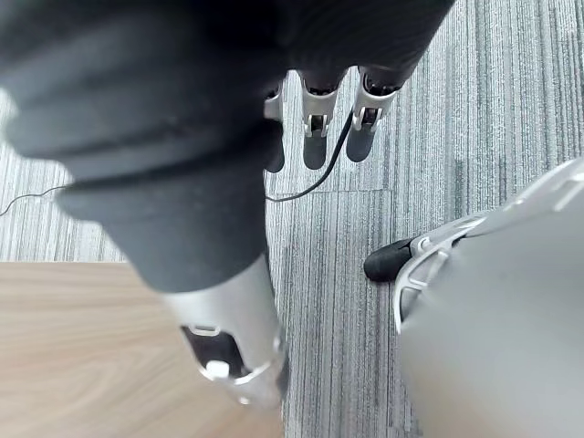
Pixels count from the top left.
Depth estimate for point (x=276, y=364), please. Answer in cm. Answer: Depth: 8 cm.
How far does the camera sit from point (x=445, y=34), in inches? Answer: Its depth is about 24 in.
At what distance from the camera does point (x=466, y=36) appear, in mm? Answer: Approximately 581 mm.
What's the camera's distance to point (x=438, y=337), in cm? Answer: The camera is 19 cm from point (x=438, y=337).
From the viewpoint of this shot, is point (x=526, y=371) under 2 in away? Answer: no
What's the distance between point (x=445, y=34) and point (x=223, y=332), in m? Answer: Somewhere around 0.79 m.
